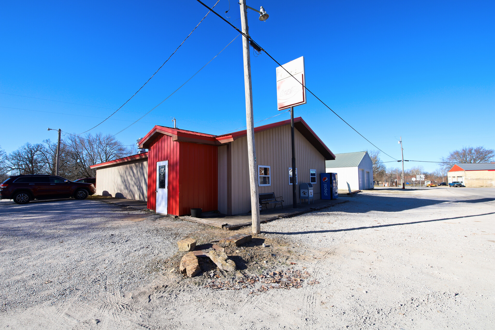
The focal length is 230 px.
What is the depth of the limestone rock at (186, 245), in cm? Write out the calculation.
Edge pixels: (177, 244), (196, 244)
Physical size ≈ 36.8 cm
Size in the image = 196 - 177 = 19 px
Depth = focal length × physical size / size in the image = 230 × 36.8 / 19 = 445.5 cm
